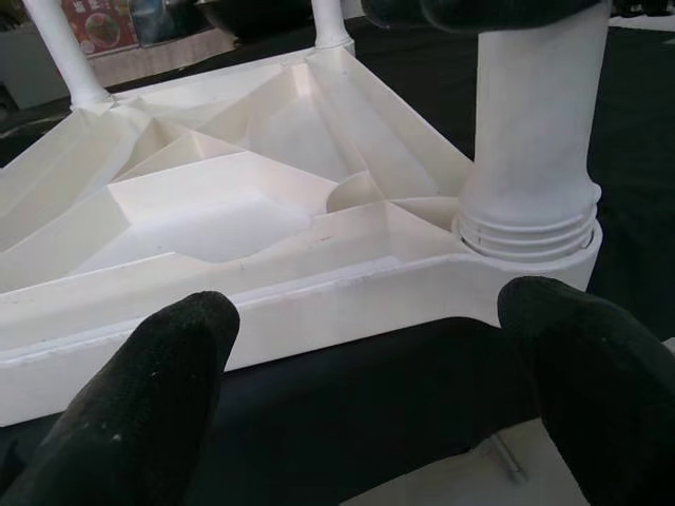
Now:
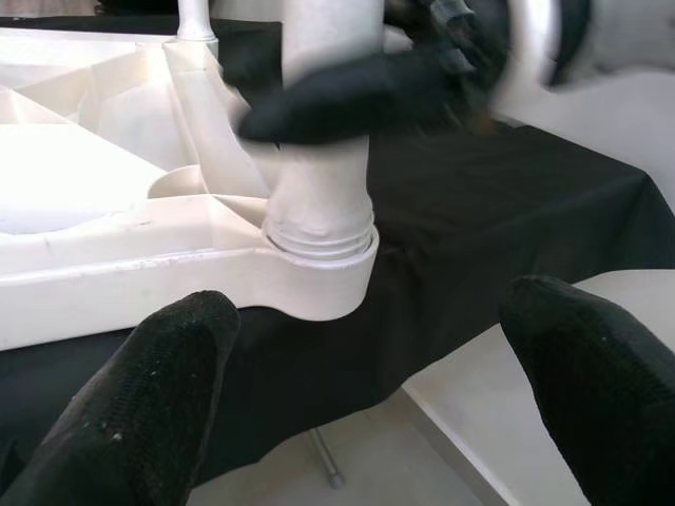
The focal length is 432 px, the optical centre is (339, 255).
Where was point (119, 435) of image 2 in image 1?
on the gripper
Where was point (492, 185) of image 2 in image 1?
out of view
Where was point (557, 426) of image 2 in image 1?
on the gripper
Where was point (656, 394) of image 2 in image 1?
on the gripper
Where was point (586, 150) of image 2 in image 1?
out of view
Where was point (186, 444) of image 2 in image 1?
on the gripper
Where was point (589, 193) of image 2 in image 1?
out of view
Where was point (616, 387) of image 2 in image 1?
on the gripper
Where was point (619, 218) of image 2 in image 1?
out of view
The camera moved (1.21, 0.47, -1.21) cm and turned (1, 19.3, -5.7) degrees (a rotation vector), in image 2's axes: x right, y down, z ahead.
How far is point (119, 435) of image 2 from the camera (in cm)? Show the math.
Same point in image 1: it moves with the camera, so can't triangulate
Estimated depth ≈ 5.8 cm
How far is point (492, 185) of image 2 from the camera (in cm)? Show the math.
Same point in image 1: out of view, so can't triangulate
Estimated depth ≈ 39.7 cm
